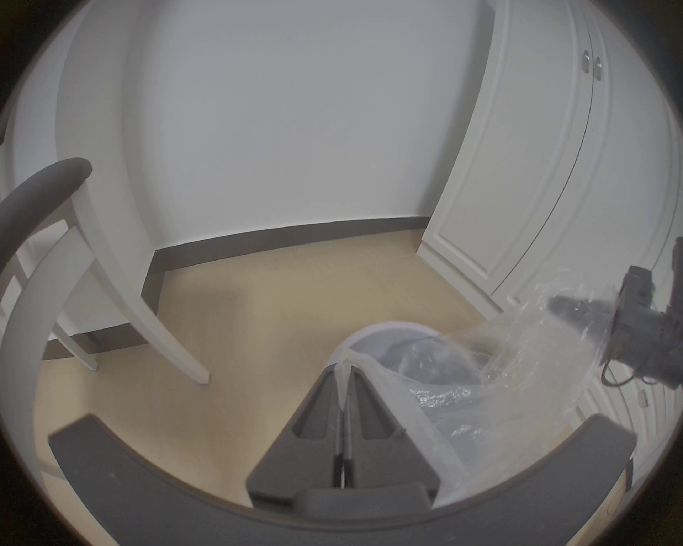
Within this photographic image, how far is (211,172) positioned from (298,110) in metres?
0.308

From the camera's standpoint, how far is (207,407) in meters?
0.275

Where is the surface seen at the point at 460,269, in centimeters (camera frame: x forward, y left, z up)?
(68.2, -49.6, 1.6)

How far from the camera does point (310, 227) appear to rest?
722 millimetres

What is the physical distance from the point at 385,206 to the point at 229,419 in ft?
3.141

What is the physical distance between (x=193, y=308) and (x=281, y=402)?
0.357 meters

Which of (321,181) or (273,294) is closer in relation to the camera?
(273,294)

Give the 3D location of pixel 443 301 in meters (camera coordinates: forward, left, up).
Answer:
(0.658, -0.401, -0.109)

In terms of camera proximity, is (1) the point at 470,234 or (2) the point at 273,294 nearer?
(2) the point at 273,294

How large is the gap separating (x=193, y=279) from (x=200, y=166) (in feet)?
1.153

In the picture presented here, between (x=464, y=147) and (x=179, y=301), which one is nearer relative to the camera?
(x=179, y=301)

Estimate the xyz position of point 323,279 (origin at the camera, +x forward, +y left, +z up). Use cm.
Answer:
(62.6, 6.0, -2.2)

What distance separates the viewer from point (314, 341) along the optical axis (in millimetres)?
454

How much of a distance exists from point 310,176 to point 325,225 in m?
0.218

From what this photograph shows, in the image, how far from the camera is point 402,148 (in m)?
0.671

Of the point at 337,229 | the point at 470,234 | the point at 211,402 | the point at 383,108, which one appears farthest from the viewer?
the point at 337,229

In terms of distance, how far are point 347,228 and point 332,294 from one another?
0.366m

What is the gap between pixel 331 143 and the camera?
0.536 m

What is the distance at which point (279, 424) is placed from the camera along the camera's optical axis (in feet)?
0.957

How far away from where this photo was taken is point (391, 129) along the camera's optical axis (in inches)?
23.16

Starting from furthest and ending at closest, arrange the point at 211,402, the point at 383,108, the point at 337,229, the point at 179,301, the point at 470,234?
the point at 337,229, the point at 470,234, the point at 383,108, the point at 179,301, the point at 211,402

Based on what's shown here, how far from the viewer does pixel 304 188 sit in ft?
1.986

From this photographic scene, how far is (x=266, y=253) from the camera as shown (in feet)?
2.200
